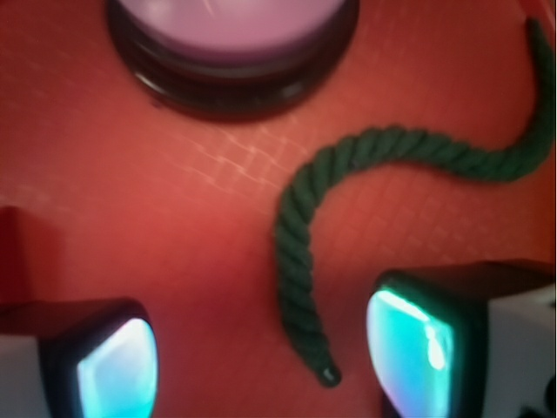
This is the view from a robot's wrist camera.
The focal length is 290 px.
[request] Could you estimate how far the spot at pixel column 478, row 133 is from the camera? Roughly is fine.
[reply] ~11 cm.
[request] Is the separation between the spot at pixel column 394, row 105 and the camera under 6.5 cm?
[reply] Nope.
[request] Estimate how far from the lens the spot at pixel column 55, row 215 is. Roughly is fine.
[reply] ~10 cm.
